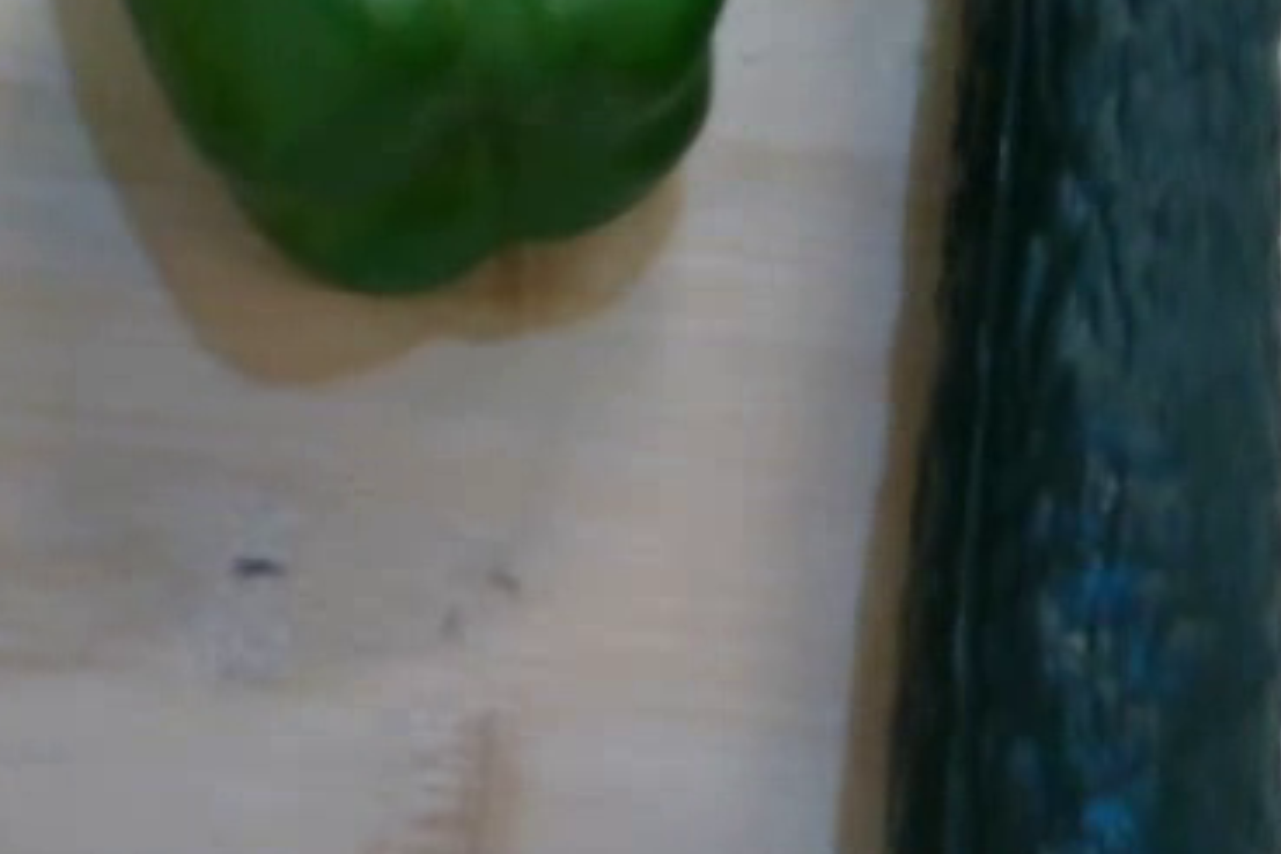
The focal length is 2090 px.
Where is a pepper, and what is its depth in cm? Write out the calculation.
Position in the image: (421, 85)
Endpoints: (171, 97), (709, 97)
Span in the image = 709 - 171 = 538 px
Actual span ≈ 5.2 cm
Depth = focal length * actual span / span in the image = 2090 * 5.2 / 538 = 20.2 cm
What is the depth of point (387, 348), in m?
0.240
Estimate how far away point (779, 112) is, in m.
0.247
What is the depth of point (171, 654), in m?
0.232
